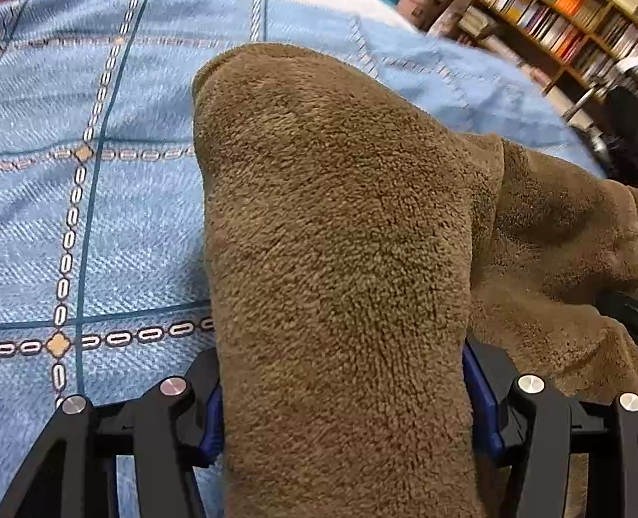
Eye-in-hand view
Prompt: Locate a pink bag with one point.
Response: I can't spot any pink bag.

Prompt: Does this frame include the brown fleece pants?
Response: yes

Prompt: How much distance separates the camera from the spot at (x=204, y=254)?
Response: roughly 0.189 m

